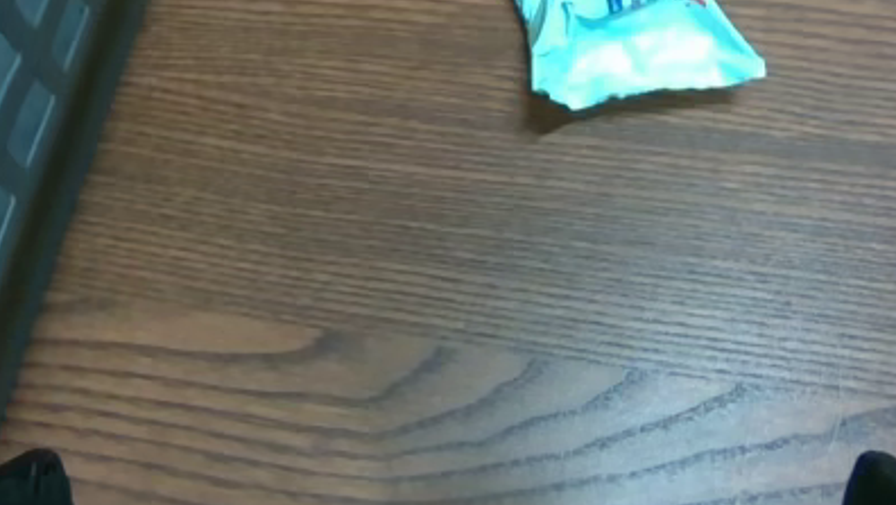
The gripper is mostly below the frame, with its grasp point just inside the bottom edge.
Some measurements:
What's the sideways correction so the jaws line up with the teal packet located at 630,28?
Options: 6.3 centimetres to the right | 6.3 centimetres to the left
6.3 centimetres to the right
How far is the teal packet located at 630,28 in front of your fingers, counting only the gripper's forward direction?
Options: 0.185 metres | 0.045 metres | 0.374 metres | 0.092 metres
0.185 metres
